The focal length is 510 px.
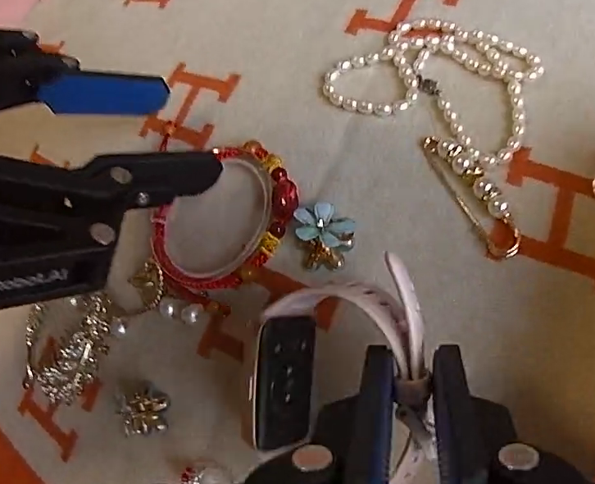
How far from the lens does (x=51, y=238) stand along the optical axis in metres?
0.122

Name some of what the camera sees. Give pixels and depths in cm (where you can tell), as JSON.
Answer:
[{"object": "blanket", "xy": [262, 8], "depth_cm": 23.9}, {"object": "pearl necklace", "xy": [442, 75]}]

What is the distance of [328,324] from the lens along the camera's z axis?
0.169 meters

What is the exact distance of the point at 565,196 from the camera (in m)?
0.153

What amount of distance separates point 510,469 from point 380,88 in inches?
6.32

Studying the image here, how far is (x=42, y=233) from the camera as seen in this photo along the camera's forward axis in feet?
0.396

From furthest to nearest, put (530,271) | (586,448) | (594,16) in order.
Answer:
(594,16) > (530,271) > (586,448)

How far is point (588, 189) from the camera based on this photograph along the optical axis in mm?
150

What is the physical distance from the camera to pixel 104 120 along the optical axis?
0.253m

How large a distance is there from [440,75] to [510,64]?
2.9 centimetres

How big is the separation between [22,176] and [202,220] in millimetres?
87

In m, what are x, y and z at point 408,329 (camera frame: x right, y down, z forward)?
(0.027, 0.022, 0.120)

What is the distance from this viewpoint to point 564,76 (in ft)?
0.547

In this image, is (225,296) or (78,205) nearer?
(78,205)

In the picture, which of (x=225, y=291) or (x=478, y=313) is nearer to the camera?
(x=478, y=313)

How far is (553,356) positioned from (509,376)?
0.61 inches

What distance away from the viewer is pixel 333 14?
0.219 m

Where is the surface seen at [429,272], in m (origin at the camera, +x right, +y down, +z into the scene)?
(0.044, 0.010, 0.162)
